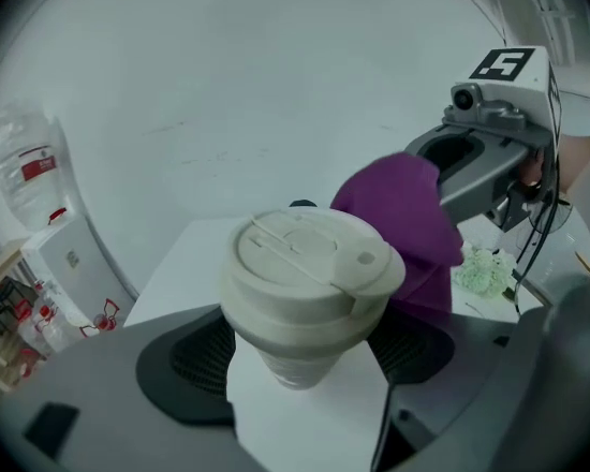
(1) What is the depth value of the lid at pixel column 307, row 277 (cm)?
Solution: 5.1 cm
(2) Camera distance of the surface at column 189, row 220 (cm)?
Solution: 52.1 cm
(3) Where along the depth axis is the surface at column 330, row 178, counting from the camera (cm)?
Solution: 51.5 cm
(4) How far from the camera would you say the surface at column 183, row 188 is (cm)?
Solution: 46.2 cm
